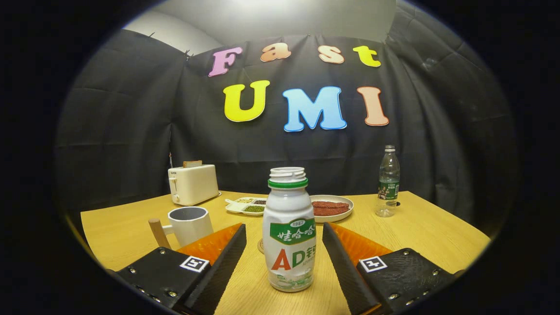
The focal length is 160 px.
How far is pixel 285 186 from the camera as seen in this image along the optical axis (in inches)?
5.43

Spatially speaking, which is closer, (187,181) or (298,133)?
(187,181)

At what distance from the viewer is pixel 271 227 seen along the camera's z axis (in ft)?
0.444

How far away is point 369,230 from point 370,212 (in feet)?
0.407

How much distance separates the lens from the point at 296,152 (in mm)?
799

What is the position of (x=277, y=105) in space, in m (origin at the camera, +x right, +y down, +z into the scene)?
(-0.016, -0.323, 0.821)

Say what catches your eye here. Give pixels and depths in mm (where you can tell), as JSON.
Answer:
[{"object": "white toaster", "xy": [192, 183], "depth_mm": 524}, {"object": "white drink bottle", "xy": [289, 230], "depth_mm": 129}, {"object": "clear water bottle", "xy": [388, 181]}, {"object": "round coaster", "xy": [260, 245]}, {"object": "wooden table", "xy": [424, 235]}, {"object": "white cup", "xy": [190, 224], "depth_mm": 205}]

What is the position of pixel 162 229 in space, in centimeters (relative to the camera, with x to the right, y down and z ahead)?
(-19.7, 13.2, 18.1)

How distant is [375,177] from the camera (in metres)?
0.722

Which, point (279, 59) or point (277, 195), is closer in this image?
point (277, 195)

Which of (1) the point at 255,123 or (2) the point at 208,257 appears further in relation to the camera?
(1) the point at 255,123

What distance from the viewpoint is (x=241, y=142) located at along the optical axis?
852 mm

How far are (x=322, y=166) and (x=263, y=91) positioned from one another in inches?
22.88

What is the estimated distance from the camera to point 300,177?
14.2cm

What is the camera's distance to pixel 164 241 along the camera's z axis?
0.173 meters

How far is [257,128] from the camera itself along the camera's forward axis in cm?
83.8

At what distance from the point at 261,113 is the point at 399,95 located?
83.4 cm

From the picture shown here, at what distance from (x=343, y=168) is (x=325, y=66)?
693 mm
